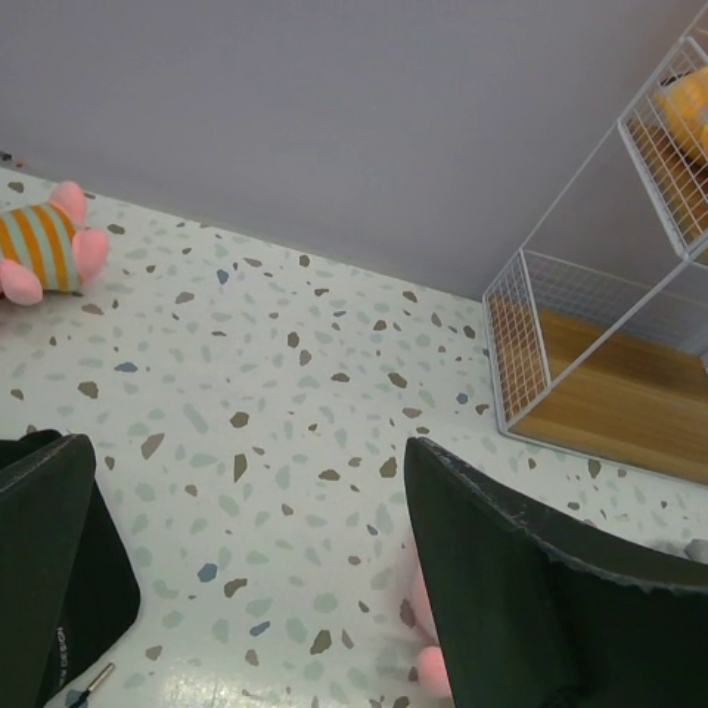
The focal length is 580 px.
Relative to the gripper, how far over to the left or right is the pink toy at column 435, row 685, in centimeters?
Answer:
right by 11.6 cm
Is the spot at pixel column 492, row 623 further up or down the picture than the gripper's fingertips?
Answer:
down
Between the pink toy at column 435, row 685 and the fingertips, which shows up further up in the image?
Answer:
the fingertips
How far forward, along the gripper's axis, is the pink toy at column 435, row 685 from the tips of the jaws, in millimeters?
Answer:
~12 mm
